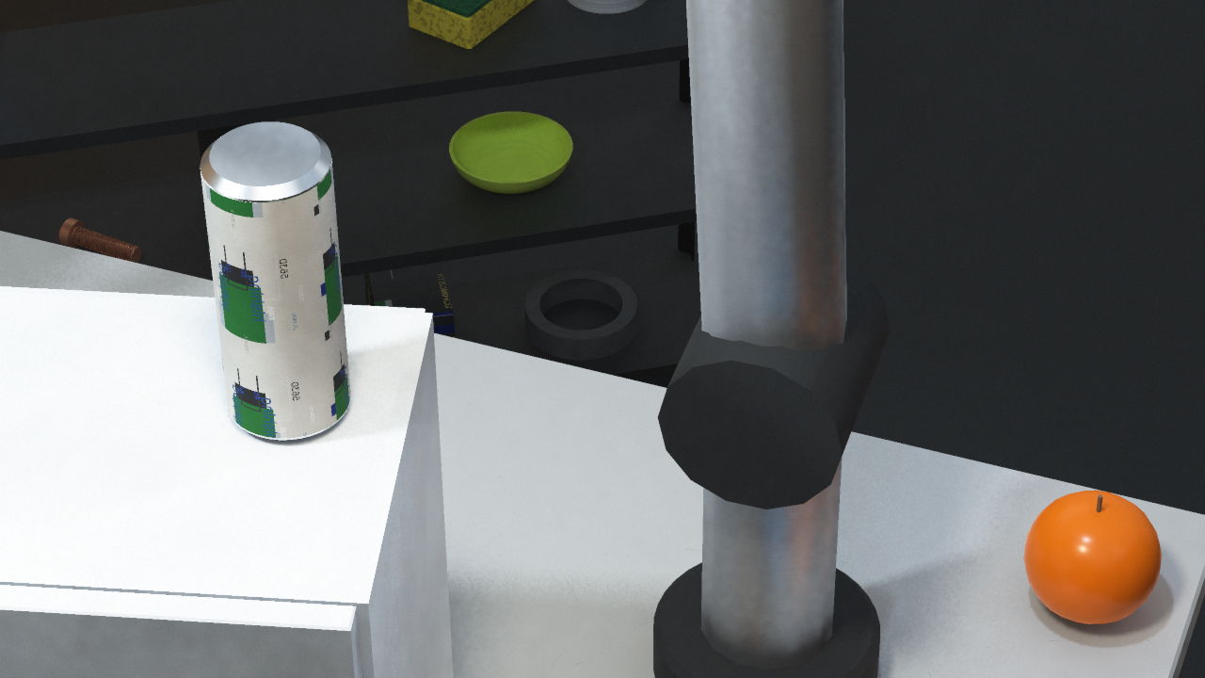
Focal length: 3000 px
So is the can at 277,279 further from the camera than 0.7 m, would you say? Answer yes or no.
Yes
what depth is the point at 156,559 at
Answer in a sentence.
Judging by eye, the point at 156,559 is 1.22 m from the camera.
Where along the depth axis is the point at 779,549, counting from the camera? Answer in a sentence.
The point at 779,549 lies at roughly 1.45 m from the camera.
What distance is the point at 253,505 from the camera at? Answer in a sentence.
From the lens, the point at 253,505 is about 1.25 m away.
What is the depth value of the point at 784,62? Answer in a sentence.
The point at 784,62 has a depth from the camera of 1.28 m.
